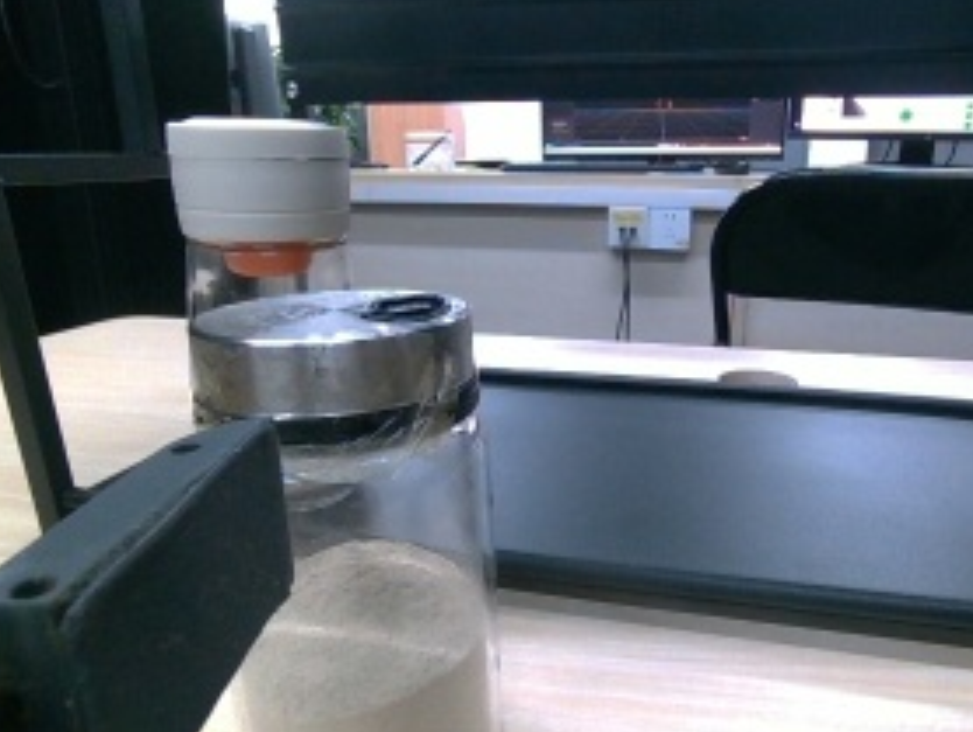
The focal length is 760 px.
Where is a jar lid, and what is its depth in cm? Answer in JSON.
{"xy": [341, 362], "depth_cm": 13.9}
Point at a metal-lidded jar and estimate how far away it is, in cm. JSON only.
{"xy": [365, 695], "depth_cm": 16.3}
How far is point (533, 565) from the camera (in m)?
0.27
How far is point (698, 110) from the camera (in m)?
1.91
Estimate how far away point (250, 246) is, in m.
0.26
